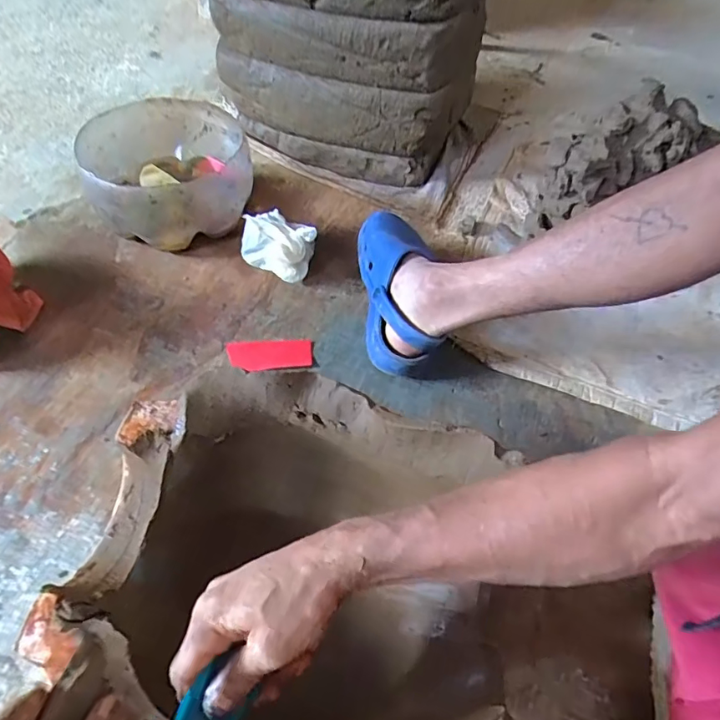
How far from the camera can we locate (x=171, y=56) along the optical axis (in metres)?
1.207

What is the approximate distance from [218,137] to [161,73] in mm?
472

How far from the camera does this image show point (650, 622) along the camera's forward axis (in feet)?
1.633

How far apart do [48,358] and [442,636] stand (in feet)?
1.885

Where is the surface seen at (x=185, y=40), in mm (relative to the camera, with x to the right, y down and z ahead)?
(-434, -792, 1252)

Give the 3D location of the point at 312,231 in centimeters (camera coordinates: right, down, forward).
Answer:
(-6.7, -18.3, 72.2)

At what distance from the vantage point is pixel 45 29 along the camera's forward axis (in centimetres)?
121.8

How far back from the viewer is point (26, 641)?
341 mm

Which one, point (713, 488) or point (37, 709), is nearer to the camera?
point (37, 709)

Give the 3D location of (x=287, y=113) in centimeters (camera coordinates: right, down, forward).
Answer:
(-12.6, -43.2, 88.4)

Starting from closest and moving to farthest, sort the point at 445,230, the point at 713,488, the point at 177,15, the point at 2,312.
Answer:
the point at 713,488 < the point at 2,312 < the point at 445,230 < the point at 177,15

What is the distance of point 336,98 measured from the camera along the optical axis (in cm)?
81.2

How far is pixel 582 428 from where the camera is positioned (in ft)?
2.070

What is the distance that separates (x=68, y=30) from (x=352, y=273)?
1063 millimetres

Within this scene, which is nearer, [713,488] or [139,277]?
[713,488]

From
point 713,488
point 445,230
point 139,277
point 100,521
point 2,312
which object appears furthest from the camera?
point 445,230

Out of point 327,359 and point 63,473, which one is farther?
point 327,359

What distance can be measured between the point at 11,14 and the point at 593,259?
1520 mm

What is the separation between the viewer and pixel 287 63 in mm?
809

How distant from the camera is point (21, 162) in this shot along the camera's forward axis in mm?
903

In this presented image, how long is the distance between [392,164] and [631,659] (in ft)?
2.582

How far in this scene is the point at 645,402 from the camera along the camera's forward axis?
0.656 meters

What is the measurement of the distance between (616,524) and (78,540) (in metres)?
0.506
